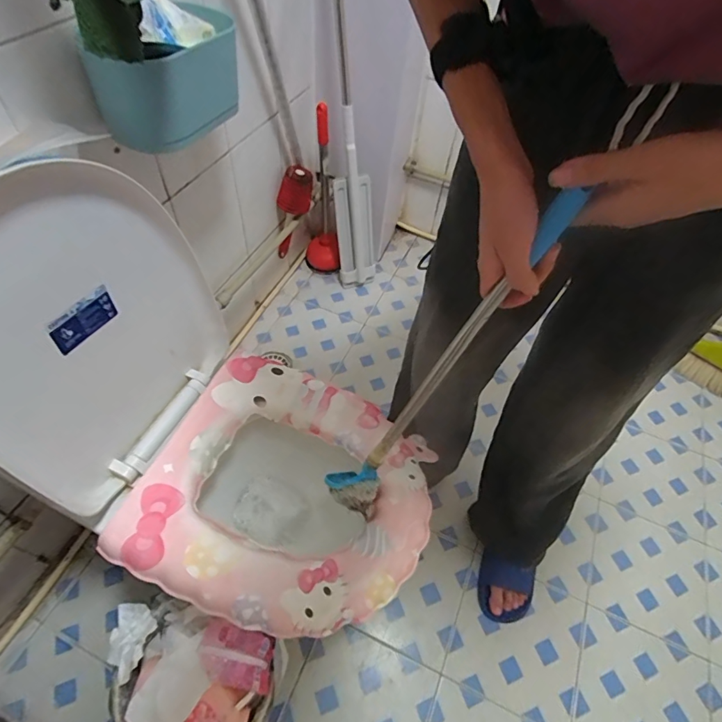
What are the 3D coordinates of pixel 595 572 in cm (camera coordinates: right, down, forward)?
(53.8, 48.5, 100.5)

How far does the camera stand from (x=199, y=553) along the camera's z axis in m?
0.584

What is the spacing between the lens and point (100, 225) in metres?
0.511

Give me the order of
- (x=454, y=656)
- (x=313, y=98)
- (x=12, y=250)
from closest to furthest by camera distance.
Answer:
(x=12, y=250), (x=454, y=656), (x=313, y=98)

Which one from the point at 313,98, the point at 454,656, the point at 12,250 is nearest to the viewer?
the point at 12,250

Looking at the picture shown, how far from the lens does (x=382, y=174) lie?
4.365 feet

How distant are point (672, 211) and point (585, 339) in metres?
0.303

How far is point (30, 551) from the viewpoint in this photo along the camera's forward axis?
875 mm

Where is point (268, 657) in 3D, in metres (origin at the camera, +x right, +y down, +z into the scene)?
(-0.138, 0.441, 0.653)

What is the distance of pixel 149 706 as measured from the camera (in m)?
0.584

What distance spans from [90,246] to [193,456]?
0.330 metres

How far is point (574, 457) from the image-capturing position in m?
0.699

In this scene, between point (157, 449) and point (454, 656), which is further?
point (454, 656)

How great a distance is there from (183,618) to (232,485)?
222 millimetres

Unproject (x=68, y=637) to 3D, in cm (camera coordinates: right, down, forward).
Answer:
(-57.4, 54.3, 86.1)

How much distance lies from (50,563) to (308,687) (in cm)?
59.9

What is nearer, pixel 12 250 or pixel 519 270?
pixel 519 270

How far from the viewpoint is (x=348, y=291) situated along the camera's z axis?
149.6 centimetres

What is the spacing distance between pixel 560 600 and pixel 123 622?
859mm

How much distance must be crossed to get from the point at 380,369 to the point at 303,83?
0.820 metres

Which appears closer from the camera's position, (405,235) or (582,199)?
(582,199)

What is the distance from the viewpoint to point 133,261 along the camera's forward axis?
571mm

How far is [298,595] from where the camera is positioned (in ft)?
1.863
